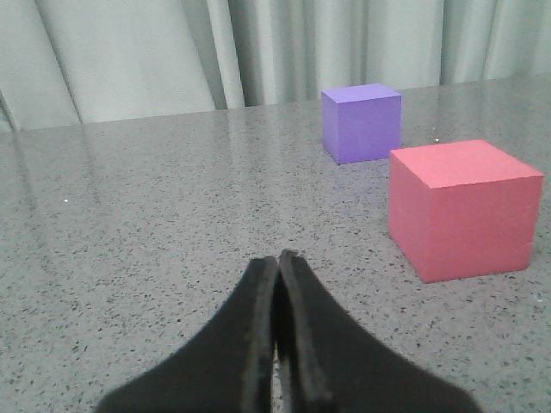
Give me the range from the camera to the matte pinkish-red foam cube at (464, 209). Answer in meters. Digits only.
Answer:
0.218
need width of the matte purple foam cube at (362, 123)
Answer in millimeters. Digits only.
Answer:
81
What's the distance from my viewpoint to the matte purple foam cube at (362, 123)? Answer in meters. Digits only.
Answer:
0.387
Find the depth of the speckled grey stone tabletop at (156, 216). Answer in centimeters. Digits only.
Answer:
33.6
